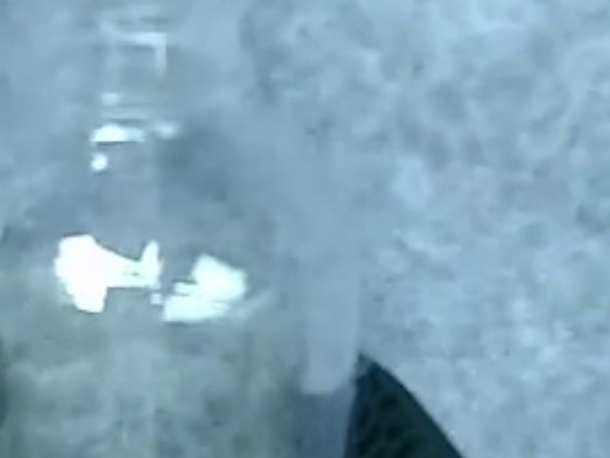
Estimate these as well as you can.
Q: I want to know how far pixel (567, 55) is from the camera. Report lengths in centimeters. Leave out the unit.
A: 10.5
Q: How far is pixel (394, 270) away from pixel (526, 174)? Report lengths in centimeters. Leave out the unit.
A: 1.7
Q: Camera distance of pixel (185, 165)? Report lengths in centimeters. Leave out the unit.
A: 10.1
